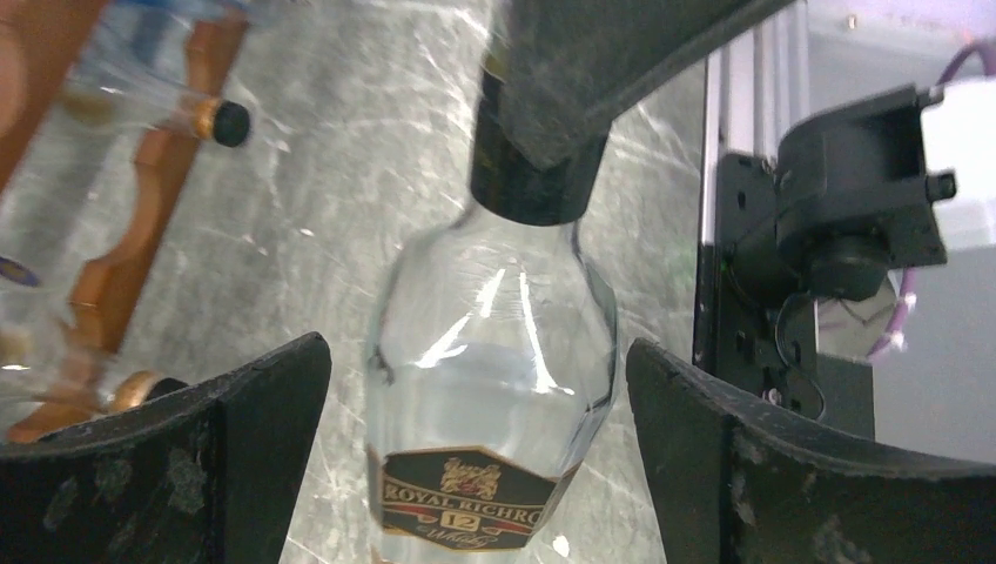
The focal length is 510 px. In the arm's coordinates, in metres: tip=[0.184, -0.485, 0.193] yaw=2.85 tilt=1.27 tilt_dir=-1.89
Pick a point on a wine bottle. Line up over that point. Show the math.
Wine bottle: at (493, 364)
Where the gripper would land: (476, 344)
Offset right in the picture: about 0.004 m
Offset up in the picture: about -0.012 m
Picture right, in the arm's axes = (cos(yaw), sin(yaw)) = (cos(2.85), sin(2.85)) = (-0.958, 0.287)
Picture up, in the arm's axes = (-sin(yaw), cos(yaw)) = (-0.287, -0.958)
Move = offset right * picture right + offset up * picture up = 0.004 * (-0.958, 0.287) + (-0.012) * (-0.287, -0.958) = (0.000, 0.013) m
New position = tip + move = (0.184, -0.485) + (0.000, 0.013) = (0.184, -0.472) m
Distance to move = sqrt(0.000^2 + 0.013^2) = 0.013 m
Already lined up (within 0.02 m)? 0.013 < 0.02, so yes
